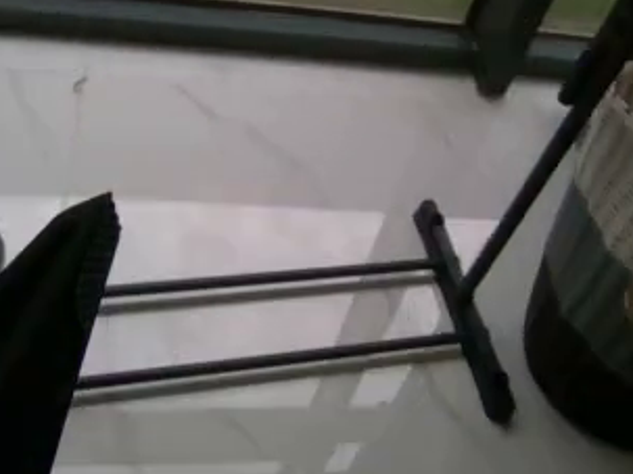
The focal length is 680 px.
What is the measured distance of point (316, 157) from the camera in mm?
1277

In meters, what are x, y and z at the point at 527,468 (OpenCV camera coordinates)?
(0.302, 0.334, 0.981)

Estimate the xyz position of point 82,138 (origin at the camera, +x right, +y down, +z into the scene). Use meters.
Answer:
(-0.412, -0.172, 1.188)

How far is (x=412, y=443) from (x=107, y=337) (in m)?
0.457

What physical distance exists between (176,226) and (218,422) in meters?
0.343

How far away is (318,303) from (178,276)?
222 millimetres

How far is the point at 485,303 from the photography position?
1154 mm

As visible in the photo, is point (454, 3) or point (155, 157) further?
point (454, 3)

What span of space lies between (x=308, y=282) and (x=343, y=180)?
245 millimetres

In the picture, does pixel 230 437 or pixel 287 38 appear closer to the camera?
pixel 230 437

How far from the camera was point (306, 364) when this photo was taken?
1007 mm

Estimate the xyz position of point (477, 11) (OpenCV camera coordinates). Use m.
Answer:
(0.355, -0.501, 1.504)

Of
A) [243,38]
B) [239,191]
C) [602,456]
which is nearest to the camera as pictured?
[602,456]

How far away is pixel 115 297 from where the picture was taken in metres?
1.000

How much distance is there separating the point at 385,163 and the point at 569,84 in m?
0.537

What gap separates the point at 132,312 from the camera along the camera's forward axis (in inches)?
39.47

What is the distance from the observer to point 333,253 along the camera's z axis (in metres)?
1.144

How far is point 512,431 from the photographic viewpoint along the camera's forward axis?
1.014m

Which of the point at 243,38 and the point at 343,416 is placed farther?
the point at 243,38

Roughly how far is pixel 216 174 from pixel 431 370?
0.497 meters

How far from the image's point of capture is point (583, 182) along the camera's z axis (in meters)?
0.889

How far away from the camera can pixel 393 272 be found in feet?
3.691

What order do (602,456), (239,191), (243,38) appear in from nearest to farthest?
(602,456) → (239,191) → (243,38)
